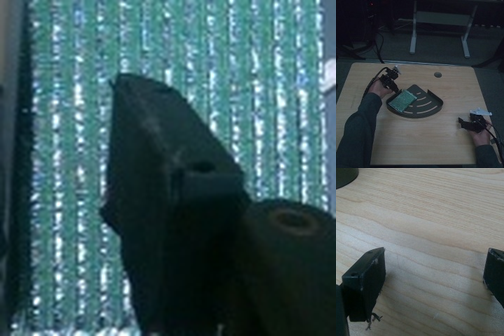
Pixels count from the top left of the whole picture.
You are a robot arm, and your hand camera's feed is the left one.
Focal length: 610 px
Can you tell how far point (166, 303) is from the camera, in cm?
about 8.5 cm
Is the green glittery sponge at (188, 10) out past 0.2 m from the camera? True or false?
false
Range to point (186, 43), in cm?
about 14.2 cm
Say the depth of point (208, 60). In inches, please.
about 5.6 in
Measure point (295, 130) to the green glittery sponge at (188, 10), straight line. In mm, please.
about 36 mm
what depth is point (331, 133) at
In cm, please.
about 20.1 cm
